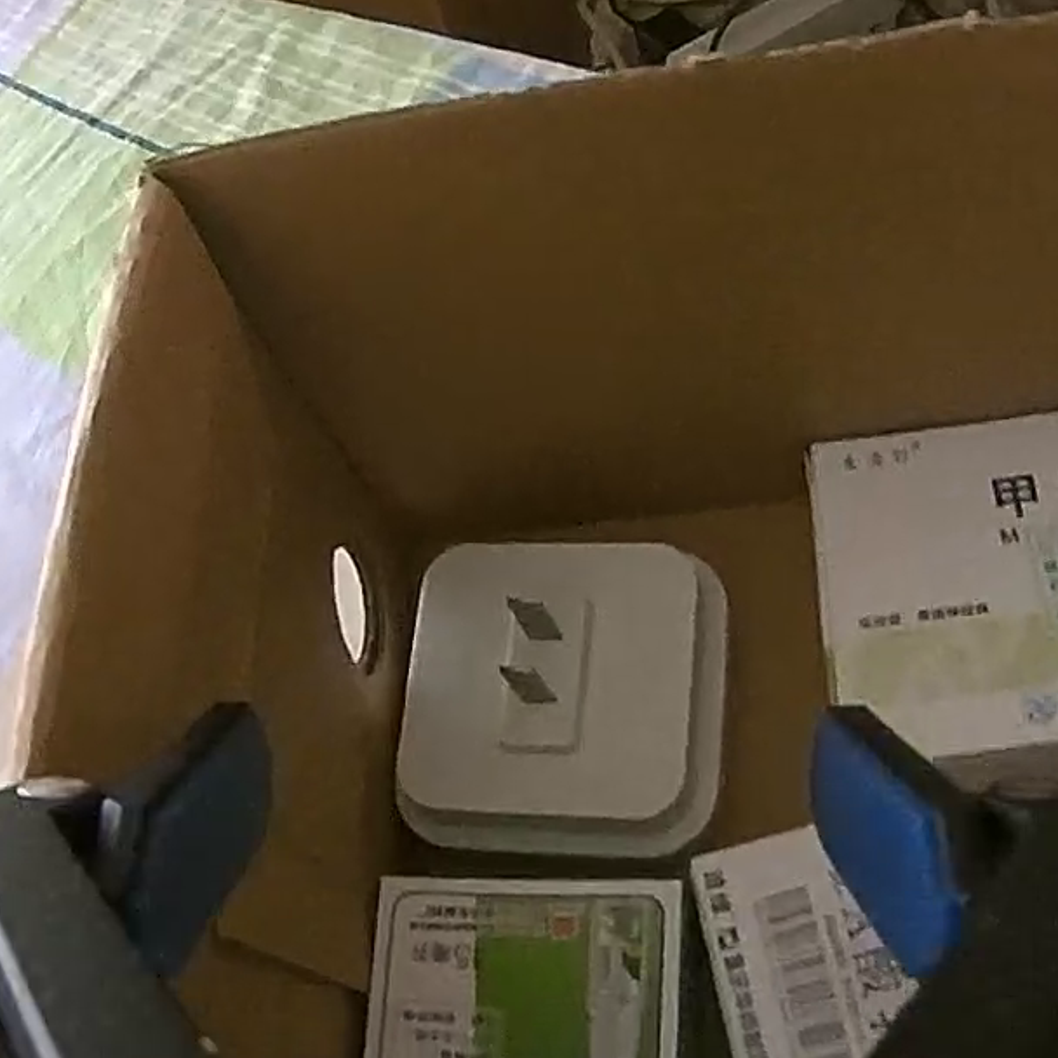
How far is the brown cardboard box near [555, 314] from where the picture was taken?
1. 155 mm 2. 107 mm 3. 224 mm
3
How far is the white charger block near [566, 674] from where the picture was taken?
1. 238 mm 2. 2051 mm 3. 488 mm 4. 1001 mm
1
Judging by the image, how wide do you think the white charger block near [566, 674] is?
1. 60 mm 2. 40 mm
1
